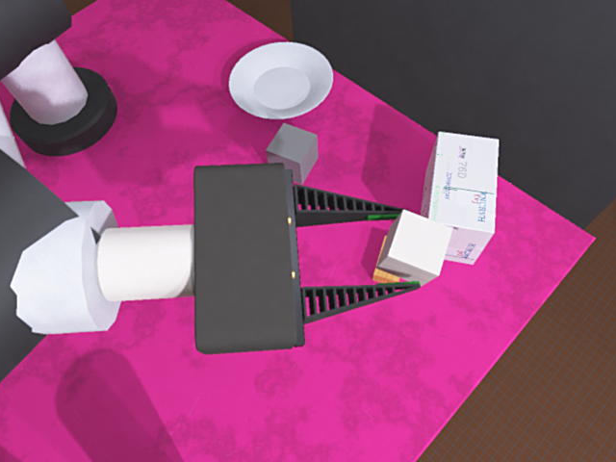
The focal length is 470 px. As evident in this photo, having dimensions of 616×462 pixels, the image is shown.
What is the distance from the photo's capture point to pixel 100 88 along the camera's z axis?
2.065 ft

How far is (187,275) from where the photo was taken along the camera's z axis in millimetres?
273

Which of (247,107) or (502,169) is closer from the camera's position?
(247,107)

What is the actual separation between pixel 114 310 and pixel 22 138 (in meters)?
0.424

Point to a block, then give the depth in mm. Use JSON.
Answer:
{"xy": [294, 151], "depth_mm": 551}

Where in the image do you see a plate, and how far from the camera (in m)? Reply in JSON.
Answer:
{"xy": [281, 80], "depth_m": 0.662}

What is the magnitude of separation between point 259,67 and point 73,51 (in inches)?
11.97

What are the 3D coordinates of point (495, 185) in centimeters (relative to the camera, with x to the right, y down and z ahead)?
(18.9, -4.6, 48.1)

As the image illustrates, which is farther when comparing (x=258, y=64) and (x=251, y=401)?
(x=258, y=64)

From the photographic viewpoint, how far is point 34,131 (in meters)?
0.599

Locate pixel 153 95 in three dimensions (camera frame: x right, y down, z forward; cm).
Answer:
(-22.3, -19.5, 66.6)

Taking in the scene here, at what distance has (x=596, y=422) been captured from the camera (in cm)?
126.2

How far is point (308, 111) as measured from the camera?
0.612 meters

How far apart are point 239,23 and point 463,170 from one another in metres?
0.445

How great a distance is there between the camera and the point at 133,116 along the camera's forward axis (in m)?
0.649

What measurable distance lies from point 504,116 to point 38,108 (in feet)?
2.602

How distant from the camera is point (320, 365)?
18.91 inches

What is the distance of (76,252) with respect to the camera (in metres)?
0.249

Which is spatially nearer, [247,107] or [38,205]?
[38,205]

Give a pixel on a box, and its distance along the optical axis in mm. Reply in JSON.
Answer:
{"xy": [462, 192], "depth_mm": 479}
